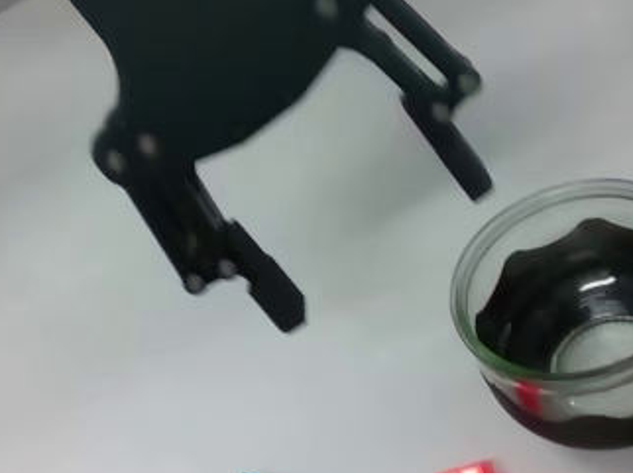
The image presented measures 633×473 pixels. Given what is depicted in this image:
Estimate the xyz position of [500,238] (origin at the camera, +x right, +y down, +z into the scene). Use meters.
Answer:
(0.058, 0.001, 0.377)

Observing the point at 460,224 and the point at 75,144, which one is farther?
the point at 75,144

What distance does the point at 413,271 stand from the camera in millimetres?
441

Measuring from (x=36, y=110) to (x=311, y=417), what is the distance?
295 millimetres

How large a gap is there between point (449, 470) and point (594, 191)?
0.098m

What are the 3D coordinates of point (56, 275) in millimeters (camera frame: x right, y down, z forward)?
(-118, 18, 535)

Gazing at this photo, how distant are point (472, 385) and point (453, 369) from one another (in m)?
0.010

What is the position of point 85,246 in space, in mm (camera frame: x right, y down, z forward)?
(-105, 5, 539)

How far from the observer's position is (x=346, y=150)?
1.648ft

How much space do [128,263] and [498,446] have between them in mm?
204

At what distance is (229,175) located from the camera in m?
0.527

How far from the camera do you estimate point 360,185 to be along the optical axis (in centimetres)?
48.5

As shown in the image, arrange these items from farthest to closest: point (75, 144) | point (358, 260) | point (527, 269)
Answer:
point (75, 144) → point (358, 260) → point (527, 269)

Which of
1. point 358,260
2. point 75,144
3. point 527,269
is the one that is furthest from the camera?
point 75,144

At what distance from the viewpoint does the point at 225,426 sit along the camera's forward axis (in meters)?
0.431

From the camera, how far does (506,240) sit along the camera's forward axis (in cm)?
37.8

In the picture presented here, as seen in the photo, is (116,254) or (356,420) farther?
(116,254)

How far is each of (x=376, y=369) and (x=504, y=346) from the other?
0.058 metres

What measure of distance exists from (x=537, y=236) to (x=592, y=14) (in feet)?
0.499

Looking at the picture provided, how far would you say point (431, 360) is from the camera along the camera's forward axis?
0.411 meters

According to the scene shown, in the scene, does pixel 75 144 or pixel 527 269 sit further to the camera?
pixel 75 144

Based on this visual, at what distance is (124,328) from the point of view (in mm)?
490

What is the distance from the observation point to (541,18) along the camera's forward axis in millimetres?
505
